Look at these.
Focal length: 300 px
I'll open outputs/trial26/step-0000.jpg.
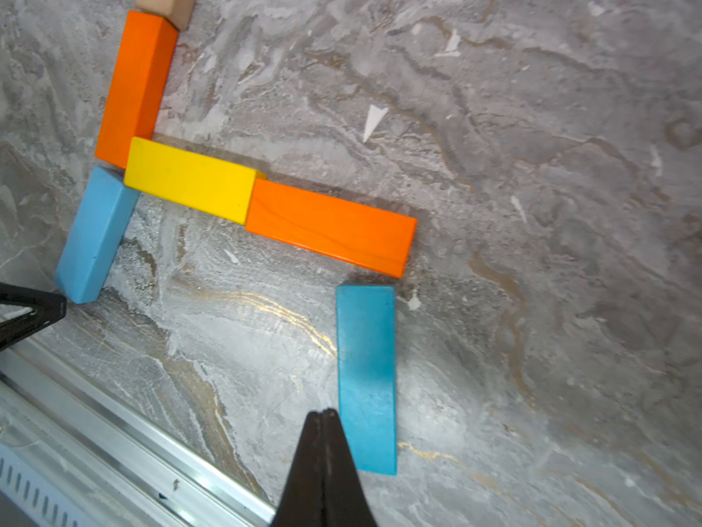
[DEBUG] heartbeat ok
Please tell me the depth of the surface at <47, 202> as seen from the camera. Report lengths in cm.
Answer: approx. 20.6 centimetres
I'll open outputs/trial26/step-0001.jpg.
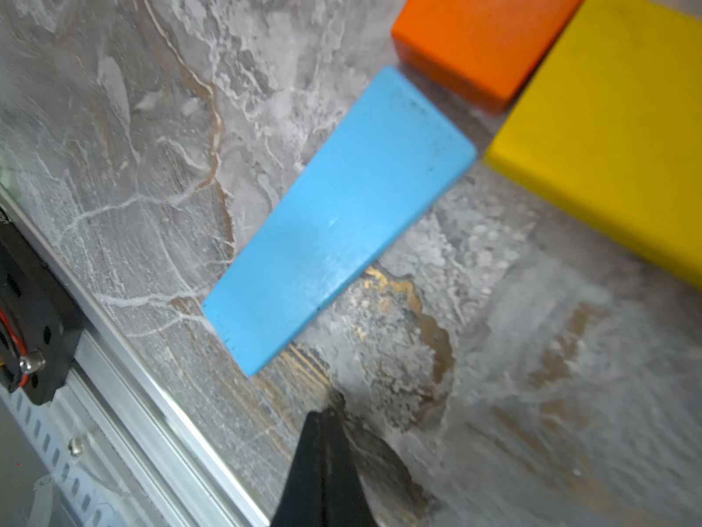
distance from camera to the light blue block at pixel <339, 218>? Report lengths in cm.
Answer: approx. 7.4 centimetres
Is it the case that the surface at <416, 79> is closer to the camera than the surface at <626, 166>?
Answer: nope
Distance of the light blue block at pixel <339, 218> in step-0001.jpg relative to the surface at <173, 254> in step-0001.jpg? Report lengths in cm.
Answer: approx. 7.9 centimetres
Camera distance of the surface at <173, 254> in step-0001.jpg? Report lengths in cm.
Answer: approx. 11.3 centimetres
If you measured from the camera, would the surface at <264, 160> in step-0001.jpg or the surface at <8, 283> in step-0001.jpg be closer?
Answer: the surface at <264, 160> in step-0001.jpg
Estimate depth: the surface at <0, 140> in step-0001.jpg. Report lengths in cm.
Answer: approx. 14.0 centimetres
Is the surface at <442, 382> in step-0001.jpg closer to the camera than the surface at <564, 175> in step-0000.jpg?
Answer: yep
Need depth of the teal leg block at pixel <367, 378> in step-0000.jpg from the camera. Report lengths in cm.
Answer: approx. 15.2 centimetres
